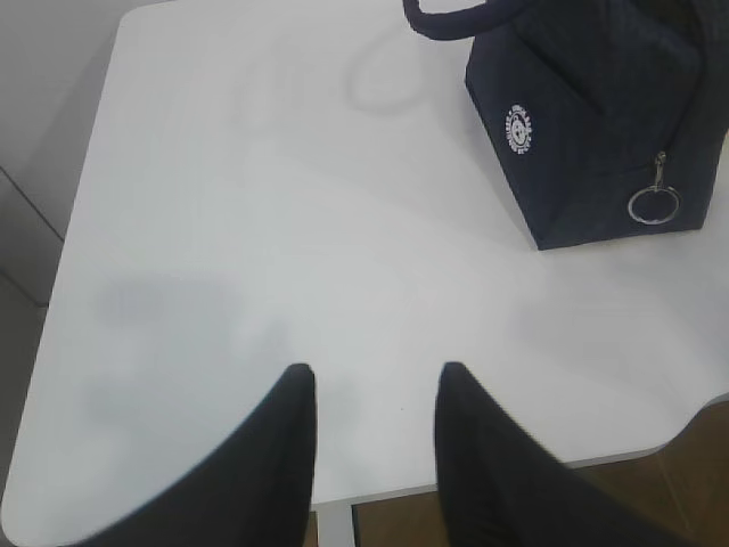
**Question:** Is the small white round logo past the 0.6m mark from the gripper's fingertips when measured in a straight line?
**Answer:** no

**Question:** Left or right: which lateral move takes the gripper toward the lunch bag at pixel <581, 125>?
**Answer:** right

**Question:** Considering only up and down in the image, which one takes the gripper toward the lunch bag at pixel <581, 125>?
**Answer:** up

